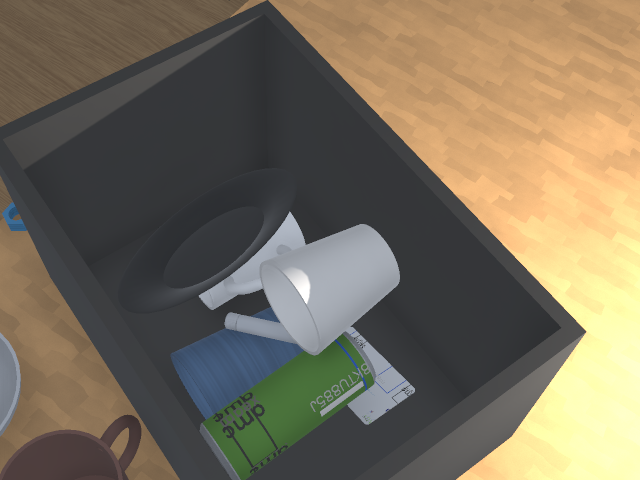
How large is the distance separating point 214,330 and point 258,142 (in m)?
0.195

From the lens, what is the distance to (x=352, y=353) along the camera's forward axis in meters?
0.638

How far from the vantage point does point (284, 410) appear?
0.621 meters

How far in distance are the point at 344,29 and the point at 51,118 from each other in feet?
1.506

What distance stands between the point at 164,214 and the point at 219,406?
0.776 ft

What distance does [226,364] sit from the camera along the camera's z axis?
2.274ft

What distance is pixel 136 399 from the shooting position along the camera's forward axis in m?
0.669

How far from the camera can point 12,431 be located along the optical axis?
2.432 feet

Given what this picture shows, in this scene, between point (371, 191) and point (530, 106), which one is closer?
point (371, 191)

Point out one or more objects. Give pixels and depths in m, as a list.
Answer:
- cup (329, 284): 0.607 m
- mug (75, 455): 0.671 m

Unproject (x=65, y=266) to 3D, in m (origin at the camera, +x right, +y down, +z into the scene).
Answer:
(-0.176, 0.018, 0.586)

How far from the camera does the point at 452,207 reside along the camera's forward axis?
0.616 m

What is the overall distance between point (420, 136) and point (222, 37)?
0.302 m

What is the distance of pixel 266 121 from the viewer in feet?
2.730

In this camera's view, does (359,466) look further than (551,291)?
No

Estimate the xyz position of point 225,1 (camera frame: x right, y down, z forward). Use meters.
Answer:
(-0.246, -0.620, 2.195)

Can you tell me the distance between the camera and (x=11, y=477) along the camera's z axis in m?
0.623

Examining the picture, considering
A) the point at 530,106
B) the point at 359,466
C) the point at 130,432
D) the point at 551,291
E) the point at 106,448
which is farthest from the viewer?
the point at 530,106
